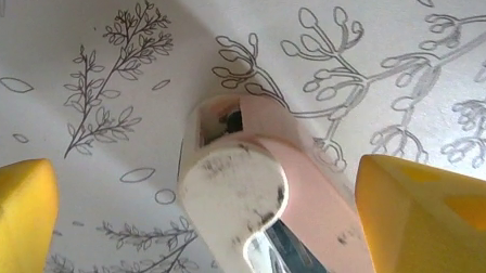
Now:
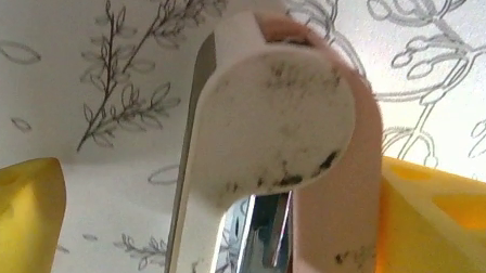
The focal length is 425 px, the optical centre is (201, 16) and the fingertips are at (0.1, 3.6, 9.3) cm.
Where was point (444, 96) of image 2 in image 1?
[347, 114]
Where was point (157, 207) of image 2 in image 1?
[129, 200]
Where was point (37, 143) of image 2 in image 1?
[33, 152]
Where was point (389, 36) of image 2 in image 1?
[300, 68]
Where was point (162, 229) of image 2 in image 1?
[133, 217]
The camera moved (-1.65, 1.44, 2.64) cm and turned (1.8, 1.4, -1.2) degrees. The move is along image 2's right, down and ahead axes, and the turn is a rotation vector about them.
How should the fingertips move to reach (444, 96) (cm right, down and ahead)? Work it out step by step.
In image 1: (347, 114)
Lens distortion: small
With the camera's turn undone = (347, 114) rotated by (-1.8, -1.4, 1.2) degrees = (334, 130)
Shift in x = 334 - 444 = -110 px
Pixels from centre = 334 - 201 = 133 px
Depth = (focal length · move right - pixels from centre · move ahead) / shift = (425 · (-1.65) - 133 · 2.64) / (-110) = (-701.25 - 351.12) / (-110) = -1052.37 / (-110) = 9.6 cm
Right of the camera = (x - centre x) · depth / focal length = (444 - 201) · 9.6 / 425 = 5.5 cm
Down from the camera = (y - centre y) · depth / focal length = (96 - 16) · 9.6 / 425 = 1.8 cm
From the fingertips = (right, down, depth) - fingertips = (5.5, 1.8, 9.6) - (0.1, 3.6, 9.3) = (5.4, -1.8, 0.3) cm
Between the fingers? no
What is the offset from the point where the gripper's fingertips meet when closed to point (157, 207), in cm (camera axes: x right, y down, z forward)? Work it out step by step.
In image 1: (129, 200)
Lens distortion: small
With the camera's turn undone = (129, 200) rotated by (-1.8, -1.4, 1.2) degrees = (113, 215)
Shift in x = 113 - 157 = -44 px
Pixels from centre = 113 - 201 = -88 px
Depth = (focal length · move right - pixels from centre · move ahead) / shift = (425 · (-1.65) - (-88) · 2.64) / (-44) = (-701.25 - (-232.32)) / (-44) = -468.93 / (-44) = 10.7 cm
Right of the camera = (x - centre x) · depth / focal length = (157 - 201) · 10.7 / 425 = -1.1 cm
Down from the camera = (y - centre y) · depth / focal length = (207 - 16) · 10.7 / 425 = 4.8 cm
From the fingertips = (right, down, depth) - fingertips = (-1.1, 4.8, 10.7) - (0.1, 3.6, 9.3) = (-1.2, 1.2, 1.4) cm
Between the fingers? maybe
